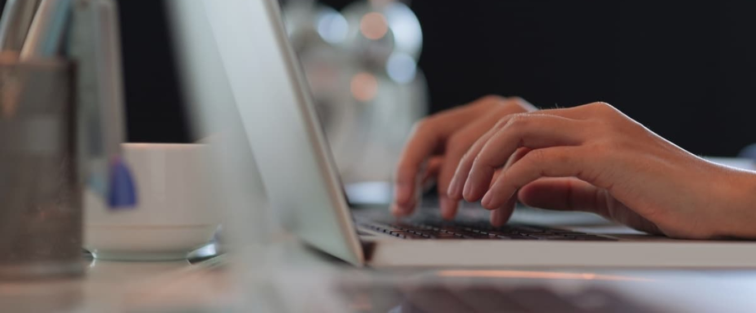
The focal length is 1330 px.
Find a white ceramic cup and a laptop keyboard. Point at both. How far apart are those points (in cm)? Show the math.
White ceramic cup: pixel (157, 208), depth ≈ 79.6 cm
Laptop keyboard: pixel (478, 231), depth ≈ 82.7 cm
Offset in the image plane ≈ 19.6 cm
Depth offset = 82.7 - 79.6 = 3.1 cm
Straight-line distance = sqrt(offset in the image plane^2 + depth offset^2) = sqrt(19.6^2 + 3.1^2) = 19.8 cm
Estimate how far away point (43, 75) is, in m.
0.658
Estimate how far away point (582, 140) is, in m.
0.789
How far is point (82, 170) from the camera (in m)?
0.672
